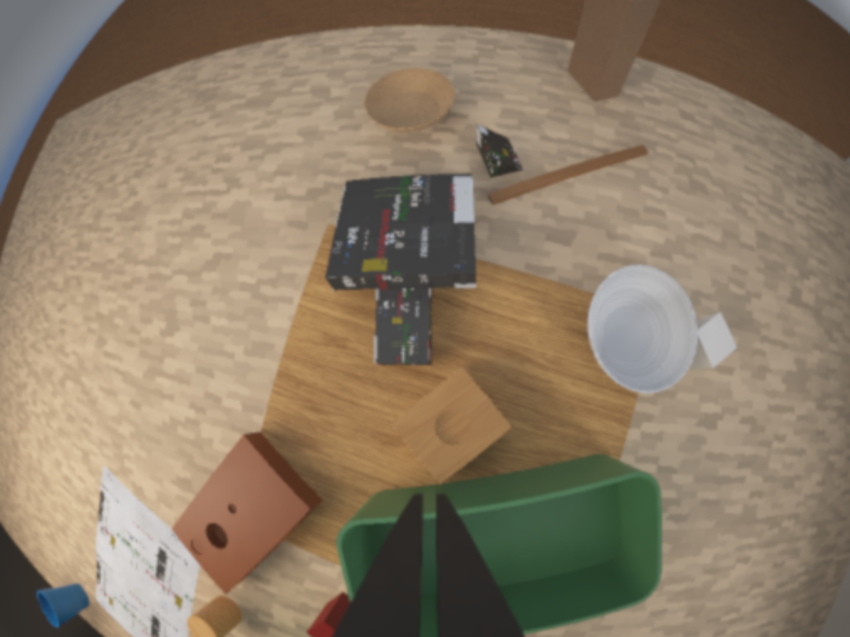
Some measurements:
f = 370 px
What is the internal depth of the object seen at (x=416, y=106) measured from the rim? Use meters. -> 0.024
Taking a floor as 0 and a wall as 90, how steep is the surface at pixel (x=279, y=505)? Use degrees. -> 0
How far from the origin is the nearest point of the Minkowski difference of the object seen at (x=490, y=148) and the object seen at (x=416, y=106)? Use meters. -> 0.042
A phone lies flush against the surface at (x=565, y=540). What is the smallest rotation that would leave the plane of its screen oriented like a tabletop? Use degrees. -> 0
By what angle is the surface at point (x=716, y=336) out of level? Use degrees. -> 0
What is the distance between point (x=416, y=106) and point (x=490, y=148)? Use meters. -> 0.126
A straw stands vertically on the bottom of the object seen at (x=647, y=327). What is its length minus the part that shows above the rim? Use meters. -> 0.040
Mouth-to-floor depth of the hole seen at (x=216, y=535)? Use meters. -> 0.016
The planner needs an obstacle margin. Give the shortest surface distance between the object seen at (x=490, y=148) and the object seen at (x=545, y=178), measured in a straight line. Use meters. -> 0.015
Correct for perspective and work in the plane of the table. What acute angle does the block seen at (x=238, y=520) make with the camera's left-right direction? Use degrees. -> 47
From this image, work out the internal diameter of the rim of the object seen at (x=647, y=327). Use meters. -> 0.109
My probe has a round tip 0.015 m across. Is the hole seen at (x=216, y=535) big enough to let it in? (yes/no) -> Yes.
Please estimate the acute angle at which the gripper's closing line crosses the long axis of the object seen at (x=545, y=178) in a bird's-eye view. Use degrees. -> 23
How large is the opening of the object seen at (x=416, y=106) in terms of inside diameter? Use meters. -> 0.101
